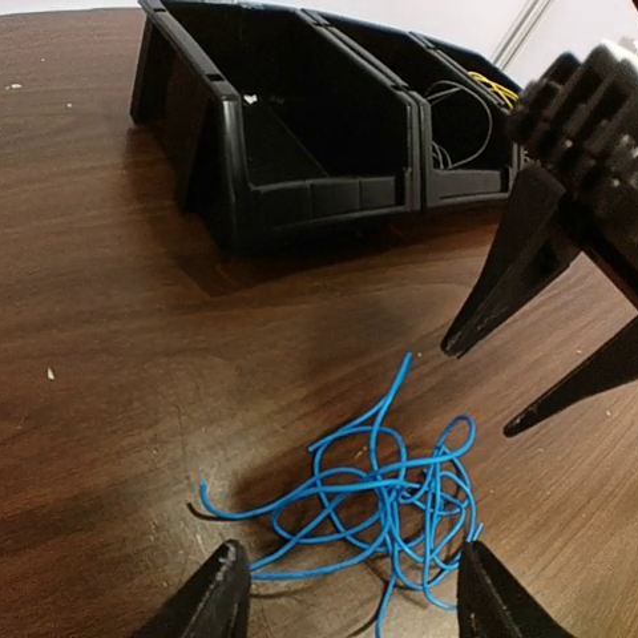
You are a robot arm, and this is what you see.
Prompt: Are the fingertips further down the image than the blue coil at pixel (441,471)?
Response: Yes.

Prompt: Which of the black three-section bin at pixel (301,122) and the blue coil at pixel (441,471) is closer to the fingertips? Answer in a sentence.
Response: The blue coil — that one's closer.

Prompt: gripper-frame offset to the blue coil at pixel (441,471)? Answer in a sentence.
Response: It's 3.7 cm to the right, 4.0 cm down and 7.6 cm forward.

